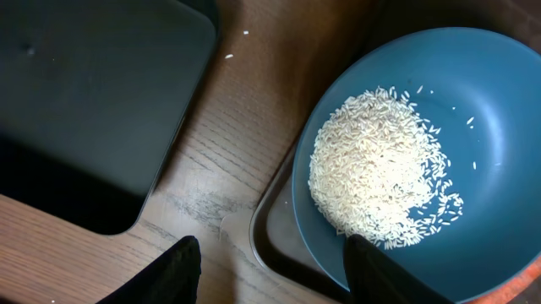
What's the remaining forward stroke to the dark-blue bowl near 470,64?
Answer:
About 0.134 meters, forward only.
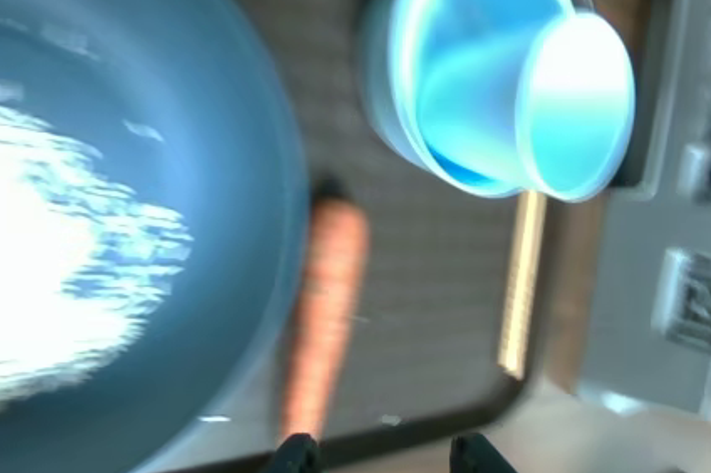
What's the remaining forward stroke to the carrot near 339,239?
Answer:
About 0.160 meters, forward only.
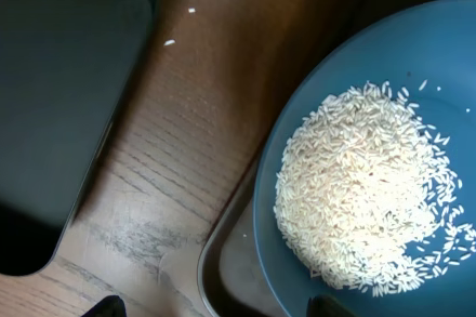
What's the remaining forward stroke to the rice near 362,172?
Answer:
About 0.127 meters, forward only.
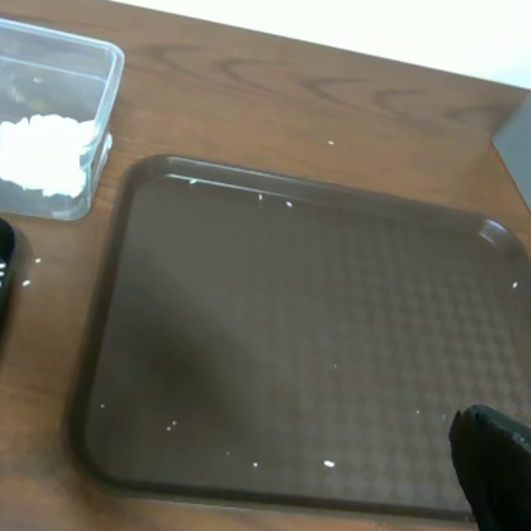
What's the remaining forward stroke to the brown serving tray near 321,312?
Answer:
About 0.282 meters, forward only.
